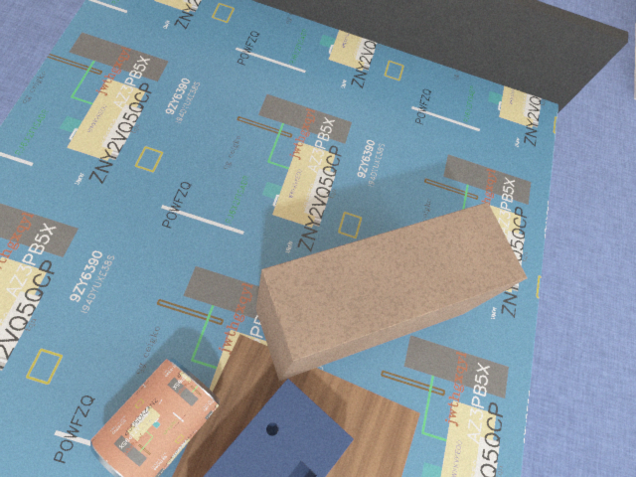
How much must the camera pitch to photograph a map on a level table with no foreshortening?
24°
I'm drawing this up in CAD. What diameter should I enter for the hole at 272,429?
1.3 cm
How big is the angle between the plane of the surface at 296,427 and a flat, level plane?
0°
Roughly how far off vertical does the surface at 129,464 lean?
71°
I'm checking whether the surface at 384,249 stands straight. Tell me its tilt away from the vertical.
90°
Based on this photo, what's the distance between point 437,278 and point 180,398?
27.6 cm
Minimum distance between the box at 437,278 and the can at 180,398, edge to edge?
6.9 cm
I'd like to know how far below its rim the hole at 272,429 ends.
1.4 cm
